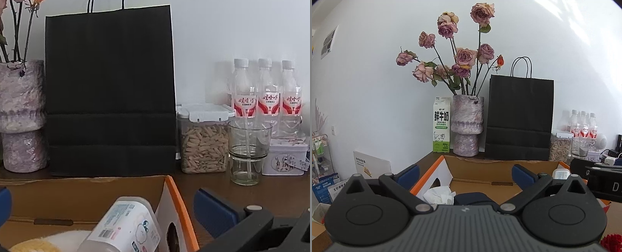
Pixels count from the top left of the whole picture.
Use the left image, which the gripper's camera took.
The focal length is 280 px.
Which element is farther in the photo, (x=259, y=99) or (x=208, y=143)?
(x=259, y=99)

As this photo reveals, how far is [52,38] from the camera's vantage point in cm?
51.2

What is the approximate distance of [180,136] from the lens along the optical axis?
56.4 cm

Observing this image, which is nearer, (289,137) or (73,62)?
(73,62)

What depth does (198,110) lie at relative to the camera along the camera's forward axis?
0.549 meters

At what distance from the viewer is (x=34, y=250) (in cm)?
21.8

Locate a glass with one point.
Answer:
(247,152)

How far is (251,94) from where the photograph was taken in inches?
23.35

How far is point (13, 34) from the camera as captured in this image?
50.4 cm

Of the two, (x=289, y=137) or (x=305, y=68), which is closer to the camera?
(x=289, y=137)

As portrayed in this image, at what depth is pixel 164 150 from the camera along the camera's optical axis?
54.3 centimetres

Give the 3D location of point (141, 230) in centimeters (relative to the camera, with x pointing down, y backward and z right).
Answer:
(9.8, -25.3, -1.1)

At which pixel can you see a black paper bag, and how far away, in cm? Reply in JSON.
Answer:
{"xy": [110, 92], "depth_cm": 53.0}

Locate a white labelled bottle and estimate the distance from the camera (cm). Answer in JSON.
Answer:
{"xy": [125, 231], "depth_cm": 23.6}

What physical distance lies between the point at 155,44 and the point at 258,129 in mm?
242

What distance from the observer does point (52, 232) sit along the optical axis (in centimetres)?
34.8

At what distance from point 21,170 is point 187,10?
516 mm

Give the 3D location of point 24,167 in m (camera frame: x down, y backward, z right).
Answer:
(0.092, -0.562, -0.283)

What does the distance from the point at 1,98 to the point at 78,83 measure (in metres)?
0.167

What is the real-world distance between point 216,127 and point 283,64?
0.244 m
